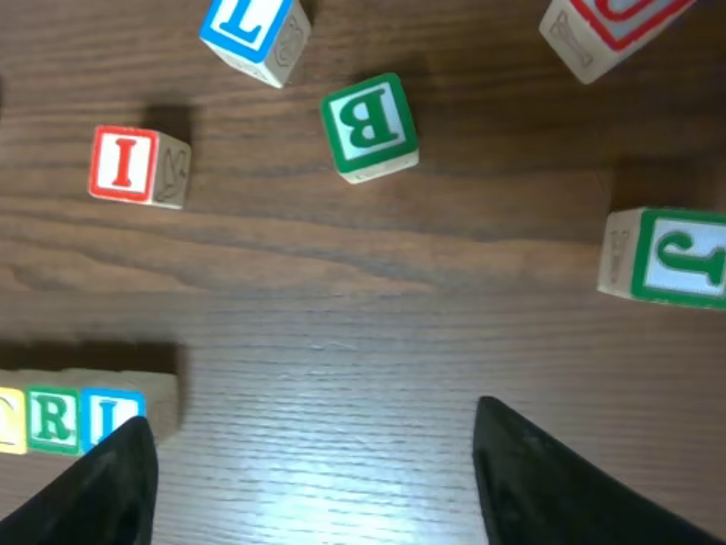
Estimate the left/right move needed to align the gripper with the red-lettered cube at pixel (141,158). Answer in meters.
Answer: 0.065 m to the left
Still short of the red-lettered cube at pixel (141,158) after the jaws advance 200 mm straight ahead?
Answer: no
